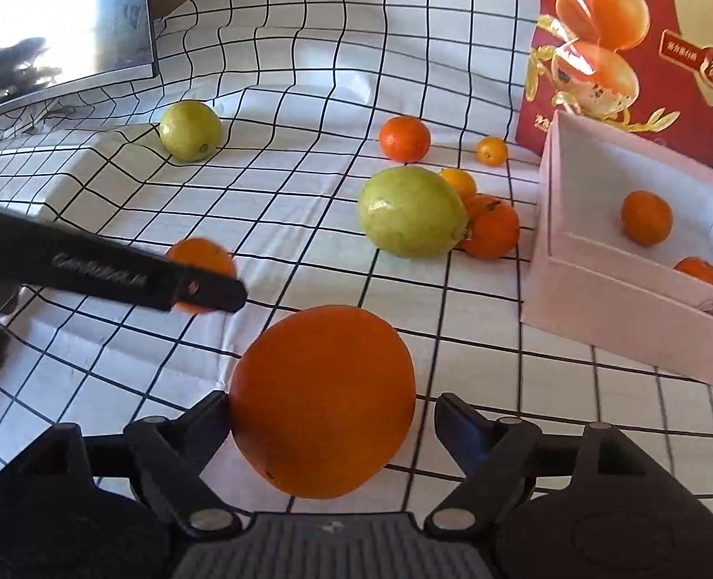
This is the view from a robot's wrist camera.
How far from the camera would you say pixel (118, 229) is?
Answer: 30.9 centimeters
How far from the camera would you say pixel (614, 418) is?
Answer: 18.3 centimeters
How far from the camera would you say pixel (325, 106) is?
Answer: 39.0 centimeters
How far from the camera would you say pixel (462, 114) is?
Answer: 39.3 centimeters
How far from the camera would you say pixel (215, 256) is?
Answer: 20.1 centimeters
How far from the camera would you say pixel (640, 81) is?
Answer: 26.2 centimeters
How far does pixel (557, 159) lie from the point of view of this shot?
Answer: 24.4 centimeters
